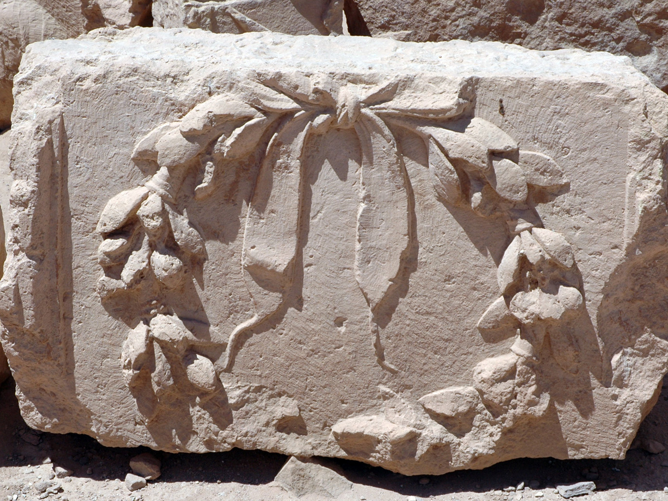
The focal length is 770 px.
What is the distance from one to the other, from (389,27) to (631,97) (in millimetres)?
1675

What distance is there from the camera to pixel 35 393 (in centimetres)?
199

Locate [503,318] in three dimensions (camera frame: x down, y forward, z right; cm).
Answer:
(16, 183, 41)

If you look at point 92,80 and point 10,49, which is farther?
point 10,49

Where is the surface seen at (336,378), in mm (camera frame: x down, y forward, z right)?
(320, 1924, 6)

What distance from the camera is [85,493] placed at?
6.71ft

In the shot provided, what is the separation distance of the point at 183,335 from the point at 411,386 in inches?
22.9

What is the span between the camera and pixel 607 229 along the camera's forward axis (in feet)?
5.75

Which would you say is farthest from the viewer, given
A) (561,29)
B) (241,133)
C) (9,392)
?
(561,29)

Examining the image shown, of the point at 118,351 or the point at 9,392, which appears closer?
the point at 118,351

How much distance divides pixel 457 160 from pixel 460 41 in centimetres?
41

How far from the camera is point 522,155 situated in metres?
1.72

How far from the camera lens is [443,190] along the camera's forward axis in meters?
1.75

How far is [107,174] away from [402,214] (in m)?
0.70

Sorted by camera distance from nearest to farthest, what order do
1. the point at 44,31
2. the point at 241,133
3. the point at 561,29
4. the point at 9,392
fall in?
the point at 241,133 < the point at 9,392 < the point at 561,29 < the point at 44,31

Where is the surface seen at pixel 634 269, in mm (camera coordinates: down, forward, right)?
(44, 1796, 707)

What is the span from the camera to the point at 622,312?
1.83 metres

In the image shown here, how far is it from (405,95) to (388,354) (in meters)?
0.63

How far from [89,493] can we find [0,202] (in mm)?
1664

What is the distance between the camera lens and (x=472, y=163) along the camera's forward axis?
1.70 m

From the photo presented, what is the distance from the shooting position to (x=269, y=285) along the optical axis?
186 cm

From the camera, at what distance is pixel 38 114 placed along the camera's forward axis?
1.80 m

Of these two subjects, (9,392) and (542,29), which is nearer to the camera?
(9,392)
